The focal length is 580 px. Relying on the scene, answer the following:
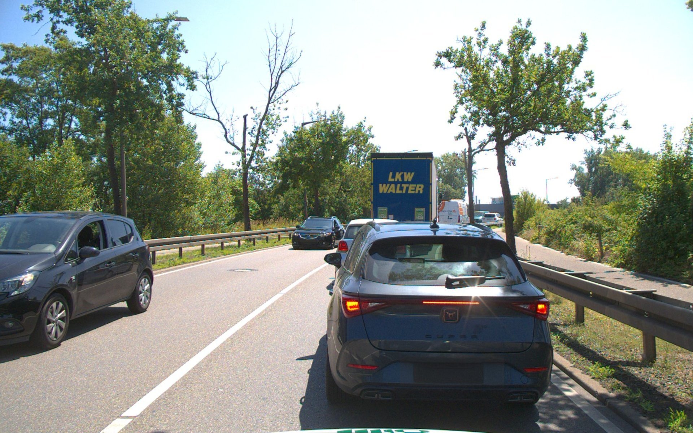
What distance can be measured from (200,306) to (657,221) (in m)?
10.1

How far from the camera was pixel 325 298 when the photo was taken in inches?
430

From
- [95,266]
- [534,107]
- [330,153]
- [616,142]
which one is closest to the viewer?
[95,266]

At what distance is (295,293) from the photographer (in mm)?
11452

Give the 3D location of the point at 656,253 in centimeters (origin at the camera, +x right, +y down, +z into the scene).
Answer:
(694, 87, 1329)

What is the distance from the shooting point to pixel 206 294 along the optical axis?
11.2 metres

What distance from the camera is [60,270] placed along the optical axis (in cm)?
684

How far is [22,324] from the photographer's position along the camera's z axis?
635 cm

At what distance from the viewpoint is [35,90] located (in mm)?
42071

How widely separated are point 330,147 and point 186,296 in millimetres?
28879

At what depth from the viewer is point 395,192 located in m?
24.2

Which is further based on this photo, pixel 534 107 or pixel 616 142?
pixel 616 142

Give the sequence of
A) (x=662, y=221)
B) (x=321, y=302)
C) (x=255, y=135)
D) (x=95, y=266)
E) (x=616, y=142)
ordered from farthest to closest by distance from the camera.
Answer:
(x=255, y=135) > (x=616, y=142) > (x=662, y=221) > (x=321, y=302) > (x=95, y=266)

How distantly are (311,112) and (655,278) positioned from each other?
30.7 metres

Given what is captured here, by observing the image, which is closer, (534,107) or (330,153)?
(534,107)

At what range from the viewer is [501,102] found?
14.3m

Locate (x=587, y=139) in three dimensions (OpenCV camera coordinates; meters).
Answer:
(5.65, -1.68, 13.96)

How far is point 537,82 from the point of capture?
13.8 meters

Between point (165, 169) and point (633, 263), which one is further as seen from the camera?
point (165, 169)

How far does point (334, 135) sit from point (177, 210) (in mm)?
12334

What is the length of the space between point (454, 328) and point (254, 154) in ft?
80.6

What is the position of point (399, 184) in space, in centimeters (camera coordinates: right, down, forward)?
(196, -112, 2417)

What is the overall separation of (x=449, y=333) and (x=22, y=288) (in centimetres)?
501
